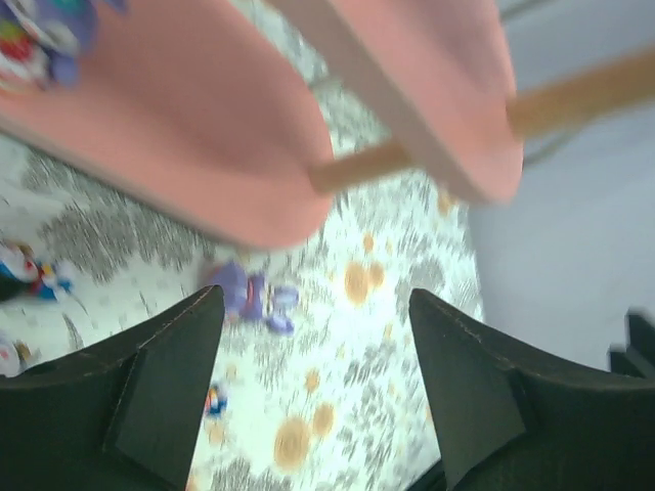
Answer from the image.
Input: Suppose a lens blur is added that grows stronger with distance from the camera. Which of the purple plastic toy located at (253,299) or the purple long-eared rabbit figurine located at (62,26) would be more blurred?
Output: the purple plastic toy
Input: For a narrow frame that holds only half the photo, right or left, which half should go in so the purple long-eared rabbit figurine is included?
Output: left
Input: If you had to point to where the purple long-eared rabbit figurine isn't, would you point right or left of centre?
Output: right
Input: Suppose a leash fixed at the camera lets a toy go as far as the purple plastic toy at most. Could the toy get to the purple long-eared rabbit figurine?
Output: yes
